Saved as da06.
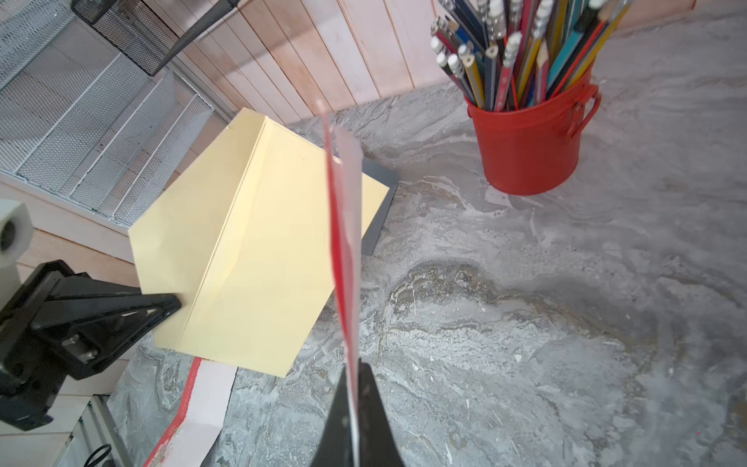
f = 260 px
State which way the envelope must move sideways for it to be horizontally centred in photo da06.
right
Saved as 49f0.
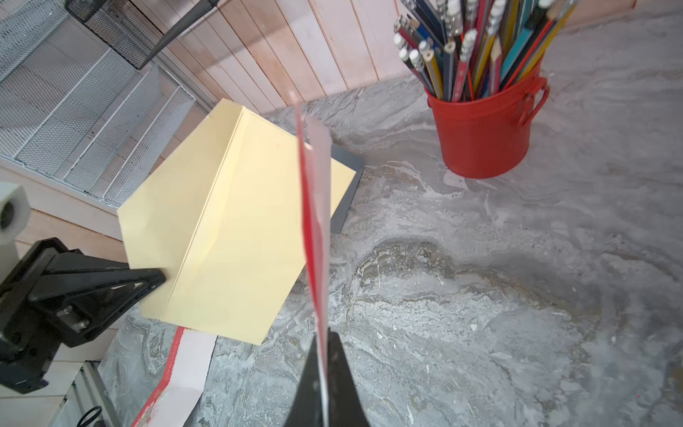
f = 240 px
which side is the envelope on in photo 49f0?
left
